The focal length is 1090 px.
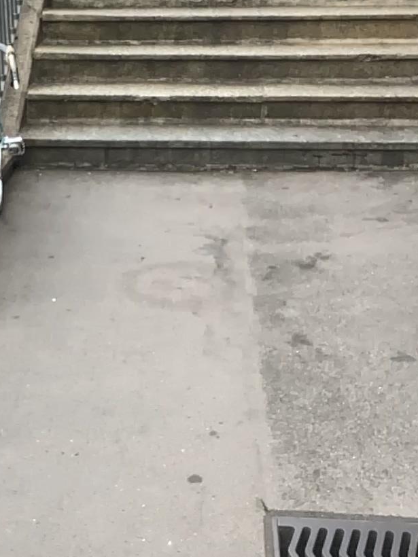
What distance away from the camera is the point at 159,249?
14.9 feet

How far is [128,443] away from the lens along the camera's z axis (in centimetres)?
302

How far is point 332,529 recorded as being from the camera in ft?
8.87

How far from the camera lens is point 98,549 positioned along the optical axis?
256cm

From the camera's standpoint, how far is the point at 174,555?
2.55 m

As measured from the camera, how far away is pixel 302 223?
4.89m

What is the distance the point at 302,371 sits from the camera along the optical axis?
11.5 feet

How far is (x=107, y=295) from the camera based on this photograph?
4.05 m

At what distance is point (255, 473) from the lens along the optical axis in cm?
291
